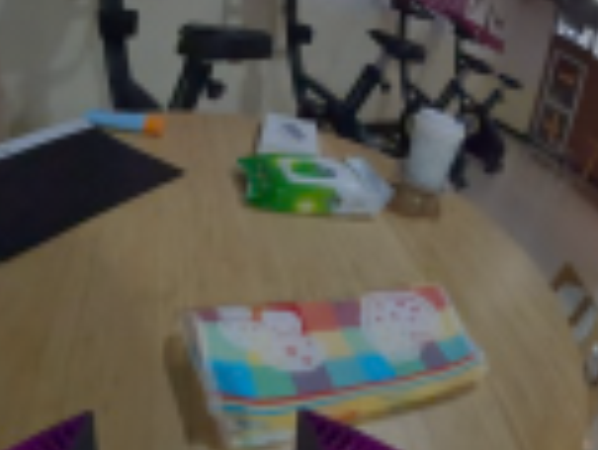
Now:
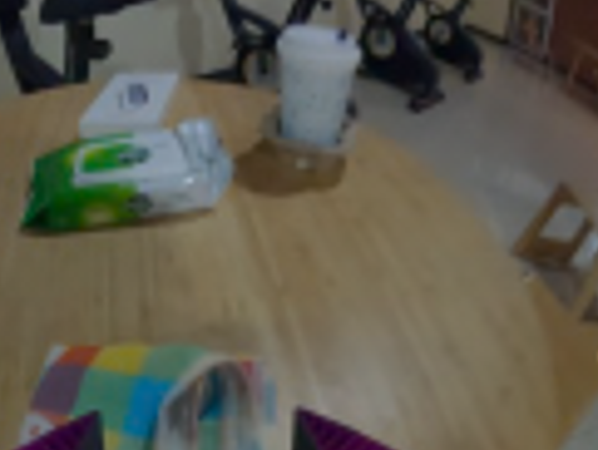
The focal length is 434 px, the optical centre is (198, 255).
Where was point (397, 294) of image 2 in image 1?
[489, 283]
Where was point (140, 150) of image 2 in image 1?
[328, 169]
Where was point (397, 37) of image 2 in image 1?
hidden
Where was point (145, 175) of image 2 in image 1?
[336, 185]
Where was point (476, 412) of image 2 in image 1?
[541, 347]
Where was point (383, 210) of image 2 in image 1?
[470, 239]
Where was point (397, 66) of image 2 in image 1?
hidden
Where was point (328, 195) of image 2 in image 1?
[437, 223]
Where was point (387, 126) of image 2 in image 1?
hidden
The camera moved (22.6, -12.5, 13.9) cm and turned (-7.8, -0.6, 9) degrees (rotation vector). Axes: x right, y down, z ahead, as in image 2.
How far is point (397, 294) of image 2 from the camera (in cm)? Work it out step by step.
In image 1: (489, 283)
Lens distortion: too large to triangulate
Depth by eye ~ 34.6 cm
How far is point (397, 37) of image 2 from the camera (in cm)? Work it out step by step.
In image 1: hidden, so can't triangulate
Depth by eye ~ 248.5 cm
